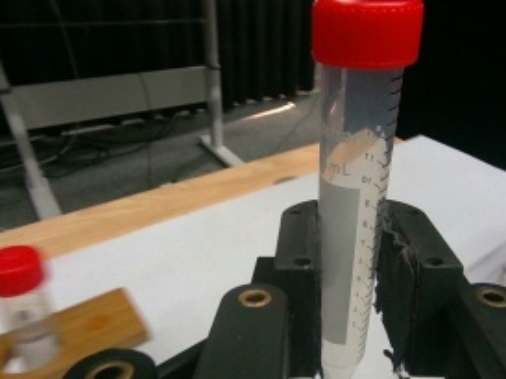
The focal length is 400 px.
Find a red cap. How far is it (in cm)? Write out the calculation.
Location: (364, 32)
Opposite edges: (313, 35), (420, 35)
Size in the image = 420 − 313 = 107 px
Physical size ≈ 1.8 cm
Depth = focal length × physical size / size in the image = 400 × 1.8 / 107 = 6.7 cm
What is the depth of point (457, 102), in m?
1.16
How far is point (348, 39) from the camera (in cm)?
6.3
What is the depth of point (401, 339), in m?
0.08
